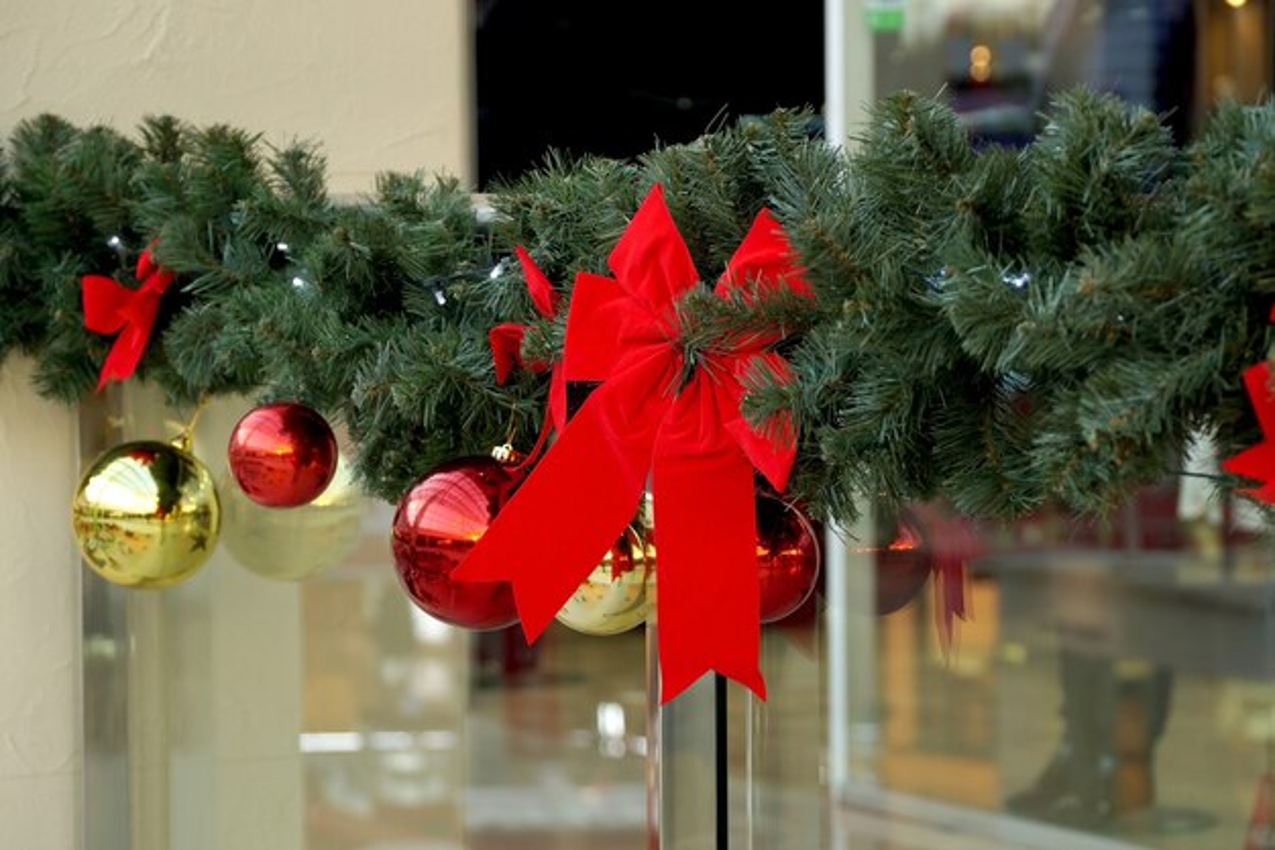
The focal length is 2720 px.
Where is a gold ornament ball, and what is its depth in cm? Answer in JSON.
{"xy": [145, 514], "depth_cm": 154.0}
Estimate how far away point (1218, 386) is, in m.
0.983
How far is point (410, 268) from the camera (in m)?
1.317
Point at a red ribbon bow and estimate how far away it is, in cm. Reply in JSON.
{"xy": [658, 443], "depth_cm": 115.9}
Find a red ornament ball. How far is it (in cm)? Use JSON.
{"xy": [451, 539], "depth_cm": 125.4}
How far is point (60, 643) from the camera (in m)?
1.713
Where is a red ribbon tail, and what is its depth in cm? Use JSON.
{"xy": [705, 565], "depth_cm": 115.6}
